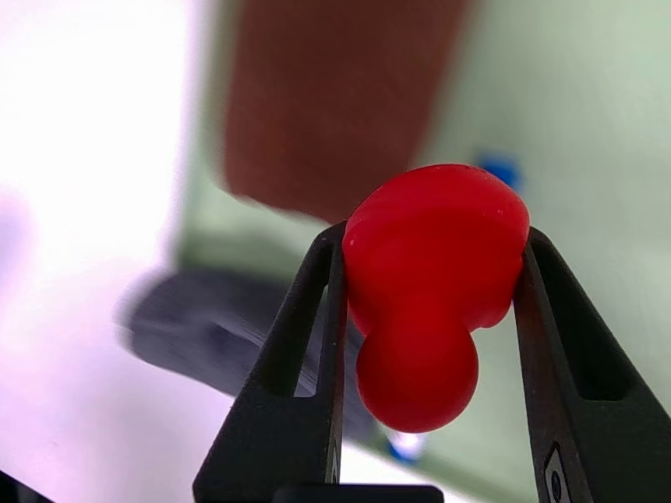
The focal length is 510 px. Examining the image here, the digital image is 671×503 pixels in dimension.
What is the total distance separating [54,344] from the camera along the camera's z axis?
1.093 ft

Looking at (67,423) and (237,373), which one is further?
(67,423)

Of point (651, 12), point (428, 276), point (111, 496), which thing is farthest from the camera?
point (111, 496)

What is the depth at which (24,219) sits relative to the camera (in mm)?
327

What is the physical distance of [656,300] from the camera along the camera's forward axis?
0.195m

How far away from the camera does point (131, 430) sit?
319 mm

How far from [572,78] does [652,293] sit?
0.307ft

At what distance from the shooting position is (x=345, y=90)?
0.771 ft

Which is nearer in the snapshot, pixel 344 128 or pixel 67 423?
pixel 344 128

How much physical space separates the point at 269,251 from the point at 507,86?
137 mm

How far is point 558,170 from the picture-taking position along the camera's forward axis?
204mm

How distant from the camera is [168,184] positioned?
0.281 m

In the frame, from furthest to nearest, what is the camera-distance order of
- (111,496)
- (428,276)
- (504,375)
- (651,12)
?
(111,496) → (504,375) → (651,12) → (428,276)

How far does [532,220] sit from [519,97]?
52 mm

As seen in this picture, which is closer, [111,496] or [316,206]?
[316,206]

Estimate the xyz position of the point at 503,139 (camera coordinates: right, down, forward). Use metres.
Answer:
(0.071, -0.047, 0.211)

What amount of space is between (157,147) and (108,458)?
19.9 centimetres

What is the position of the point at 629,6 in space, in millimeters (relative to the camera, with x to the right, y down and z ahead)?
(113, -95, 187)

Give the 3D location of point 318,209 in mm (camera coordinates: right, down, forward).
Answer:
(-8, -20, 247)

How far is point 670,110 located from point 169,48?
0.771ft

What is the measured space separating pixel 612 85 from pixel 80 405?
1.135 feet

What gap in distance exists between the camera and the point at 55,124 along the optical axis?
307 millimetres

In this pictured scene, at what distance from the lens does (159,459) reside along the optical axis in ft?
1.029
